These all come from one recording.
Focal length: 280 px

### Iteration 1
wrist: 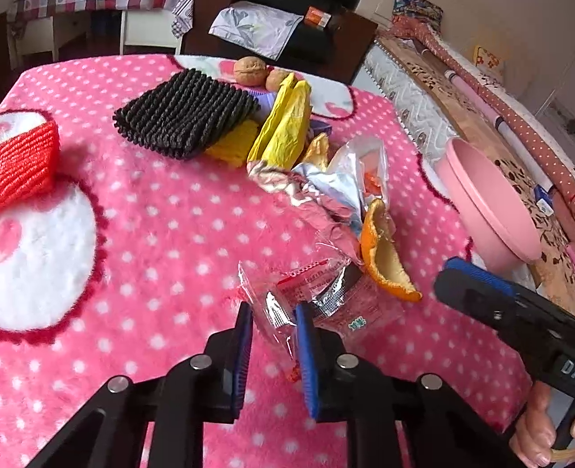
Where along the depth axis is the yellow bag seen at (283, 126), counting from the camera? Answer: Its depth is about 196 millimeters.
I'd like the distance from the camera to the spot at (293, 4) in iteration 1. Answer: 1239 millimeters, roughly.

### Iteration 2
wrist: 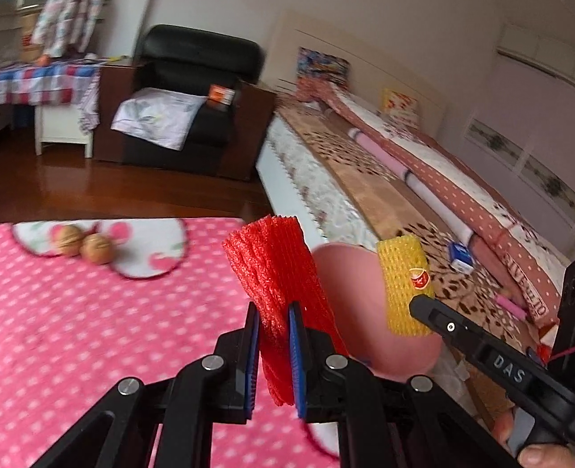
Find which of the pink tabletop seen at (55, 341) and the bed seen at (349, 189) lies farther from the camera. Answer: The bed, by depth.
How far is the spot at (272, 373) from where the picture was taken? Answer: Somewhere near 108 millimeters.
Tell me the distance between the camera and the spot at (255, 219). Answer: 1339 millimeters.
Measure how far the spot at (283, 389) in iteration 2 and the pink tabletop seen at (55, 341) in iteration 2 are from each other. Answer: The distance is about 220 millimeters.
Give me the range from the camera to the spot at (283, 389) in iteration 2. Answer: Approximately 108 millimeters.
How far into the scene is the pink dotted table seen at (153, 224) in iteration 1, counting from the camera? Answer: The pink dotted table seen at (153, 224) in iteration 1 sits about 153 millimeters away.
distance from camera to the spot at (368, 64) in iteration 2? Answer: About 1791 millimeters from the camera.
